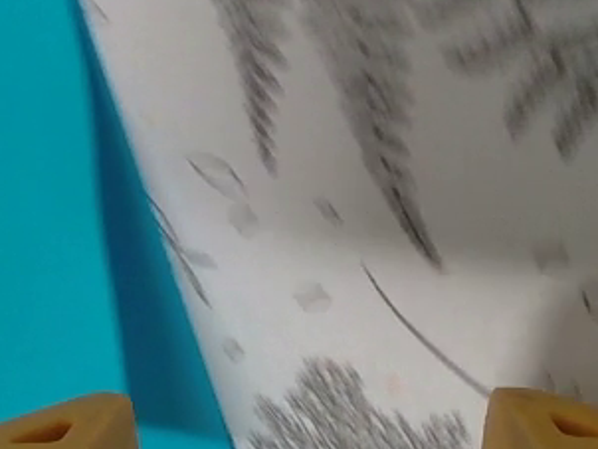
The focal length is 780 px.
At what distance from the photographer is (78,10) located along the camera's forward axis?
0.12m

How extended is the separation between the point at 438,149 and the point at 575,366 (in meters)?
0.03

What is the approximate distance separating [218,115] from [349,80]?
24 millimetres

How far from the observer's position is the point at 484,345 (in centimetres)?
10.3

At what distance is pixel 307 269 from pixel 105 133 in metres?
0.04

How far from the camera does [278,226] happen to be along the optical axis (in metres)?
0.12

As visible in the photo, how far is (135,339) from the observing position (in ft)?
0.48

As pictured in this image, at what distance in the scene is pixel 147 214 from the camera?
0.13 metres

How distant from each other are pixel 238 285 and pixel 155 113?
0.099 feet

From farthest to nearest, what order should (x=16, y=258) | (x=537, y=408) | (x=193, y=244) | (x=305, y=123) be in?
(x=16, y=258), (x=193, y=244), (x=305, y=123), (x=537, y=408)

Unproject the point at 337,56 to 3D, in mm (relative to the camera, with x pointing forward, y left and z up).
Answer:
(100, -5, 22)

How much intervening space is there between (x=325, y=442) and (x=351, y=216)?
4.0 centimetres

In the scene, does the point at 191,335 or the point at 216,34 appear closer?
the point at 216,34

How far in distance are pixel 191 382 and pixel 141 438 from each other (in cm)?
2.3

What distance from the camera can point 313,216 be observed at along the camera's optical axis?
111 millimetres

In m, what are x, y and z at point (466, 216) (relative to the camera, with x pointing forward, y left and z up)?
(0.098, -0.021, 0.001)

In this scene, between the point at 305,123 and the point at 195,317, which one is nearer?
the point at 305,123

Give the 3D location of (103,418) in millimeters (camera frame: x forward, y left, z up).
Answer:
(85, 21, -20)

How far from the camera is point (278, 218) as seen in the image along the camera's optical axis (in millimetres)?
116

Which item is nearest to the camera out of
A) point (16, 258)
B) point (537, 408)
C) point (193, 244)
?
point (537, 408)

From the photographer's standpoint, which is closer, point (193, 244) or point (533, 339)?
point (533, 339)

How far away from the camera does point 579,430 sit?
83 millimetres

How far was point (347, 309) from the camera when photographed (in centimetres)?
11.4
